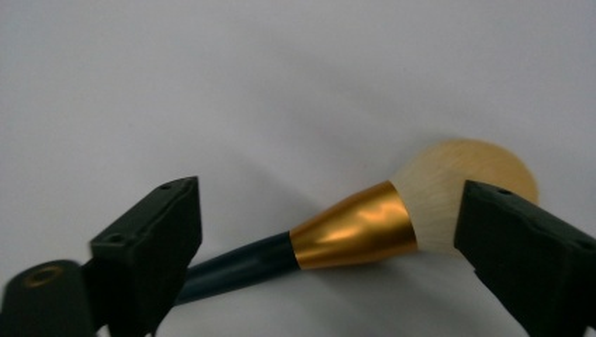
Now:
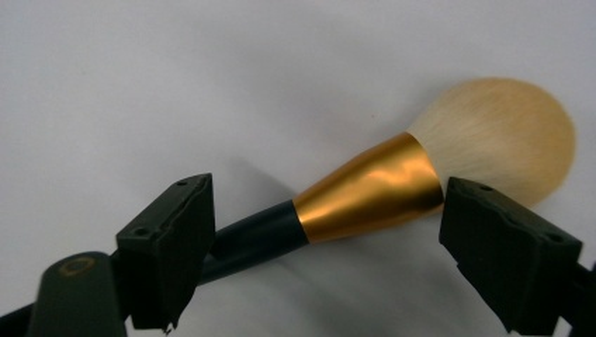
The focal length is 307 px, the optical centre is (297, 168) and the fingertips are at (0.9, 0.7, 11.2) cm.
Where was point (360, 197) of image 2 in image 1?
[346, 232]
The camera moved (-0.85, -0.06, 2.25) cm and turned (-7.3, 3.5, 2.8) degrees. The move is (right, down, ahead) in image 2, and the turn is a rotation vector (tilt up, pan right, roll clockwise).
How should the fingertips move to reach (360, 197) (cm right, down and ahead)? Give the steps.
Match in image 1: (346, 232)
Lens distortion: small
With the camera's turn undone = (346, 232) rotated by (7.3, -3.5, -2.8) degrees = (328, 190)
Parallax in x = 328 − 360 = -32 px
Pixels from centre = 328 − 297 = 31 px
Depth = (focal length × move right − pixels from centre × move ahead) ÷ parallax = (307 × (-0.85) − 31 × 2.25) ÷ (-32) = (-260.95 − 69.75) ÷ (-32) = -330.7 ÷ (-32) = 10.3 cm
Right of the camera = (x − centre x) × depth ÷ focal length = (360 − 297) × 10.3 ÷ 307 = 2.1 cm
Down from the camera = (y − centre y) × depth ÷ focal length = (197 − 168) × 10.3 ÷ 307 = 1.0 cm
From the fingertips = (right, down, depth) − fingertips = (2.1, 1.0, 10.3) − (0.9, 0.7, 11.2) = (1.2, 0.3, -0.9) cm
Between the fingers? yes
